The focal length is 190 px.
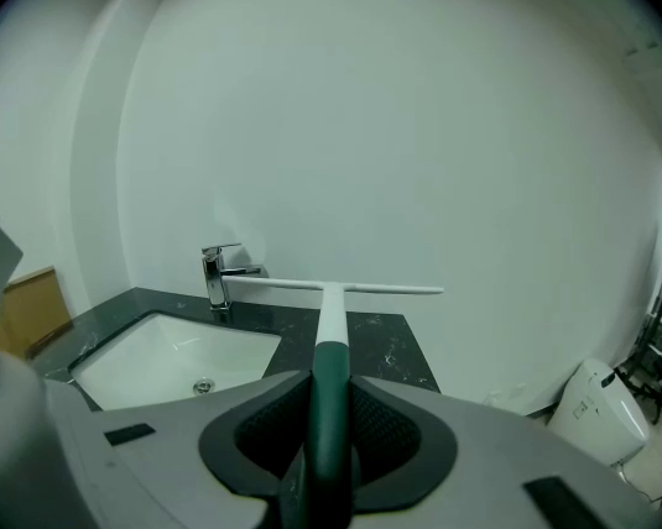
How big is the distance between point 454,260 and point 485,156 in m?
0.278

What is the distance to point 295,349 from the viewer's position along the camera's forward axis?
13.01 inches

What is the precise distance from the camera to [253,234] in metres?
0.454

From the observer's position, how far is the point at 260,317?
43.5 cm

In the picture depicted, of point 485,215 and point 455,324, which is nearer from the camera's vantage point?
point 485,215

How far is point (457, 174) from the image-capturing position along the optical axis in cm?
37.2

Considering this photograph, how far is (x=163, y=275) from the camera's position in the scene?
51.3 cm

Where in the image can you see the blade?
(337,289)

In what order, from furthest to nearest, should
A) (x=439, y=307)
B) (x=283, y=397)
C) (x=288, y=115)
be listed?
(x=439, y=307), (x=288, y=115), (x=283, y=397)

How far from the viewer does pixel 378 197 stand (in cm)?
40.5

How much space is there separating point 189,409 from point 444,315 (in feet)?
1.828

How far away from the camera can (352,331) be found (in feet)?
1.266

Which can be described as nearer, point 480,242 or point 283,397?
point 283,397

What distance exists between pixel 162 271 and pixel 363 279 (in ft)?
2.142

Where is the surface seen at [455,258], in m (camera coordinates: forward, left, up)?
(0.418, -0.314, 0.018)

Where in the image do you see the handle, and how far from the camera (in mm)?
[331,373], 91 mm

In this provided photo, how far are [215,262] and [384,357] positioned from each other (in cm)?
42.9

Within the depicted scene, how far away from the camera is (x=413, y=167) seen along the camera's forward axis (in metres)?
0.380

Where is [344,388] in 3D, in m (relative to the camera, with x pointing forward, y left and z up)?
(0.086, -0.007, -0.066)
